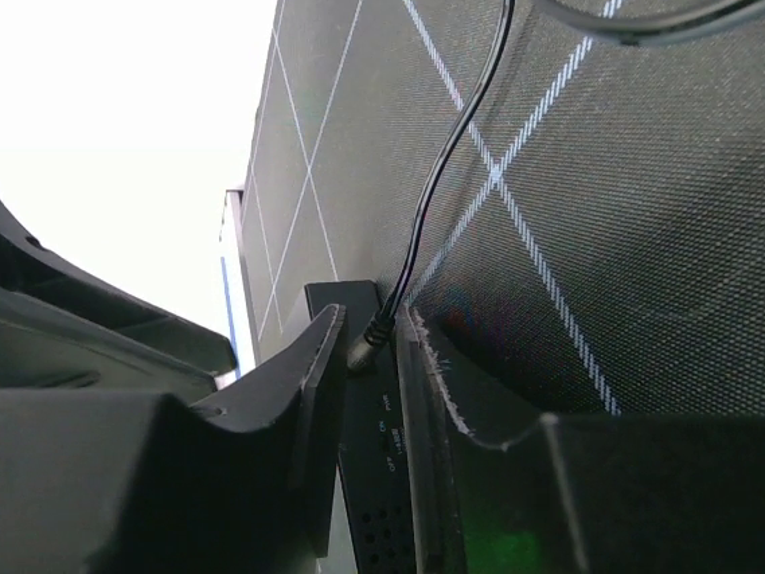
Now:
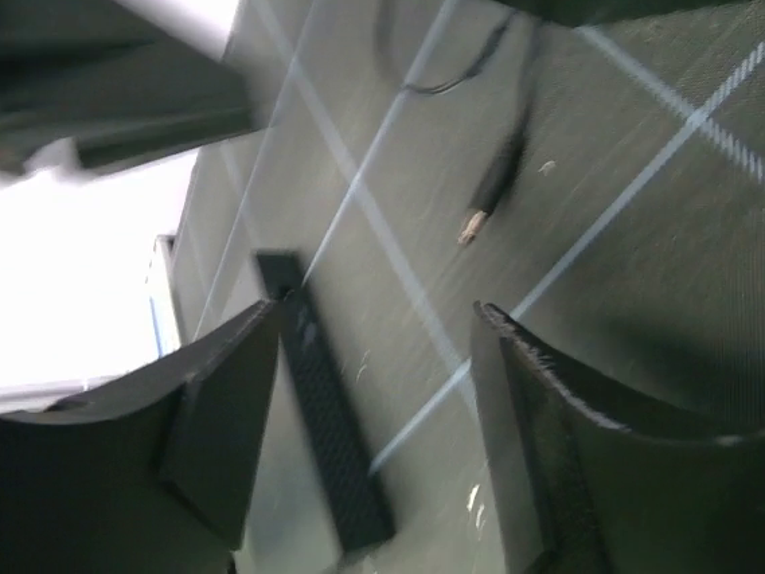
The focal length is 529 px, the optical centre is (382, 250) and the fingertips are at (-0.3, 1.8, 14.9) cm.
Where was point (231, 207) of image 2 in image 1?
[296, 175]
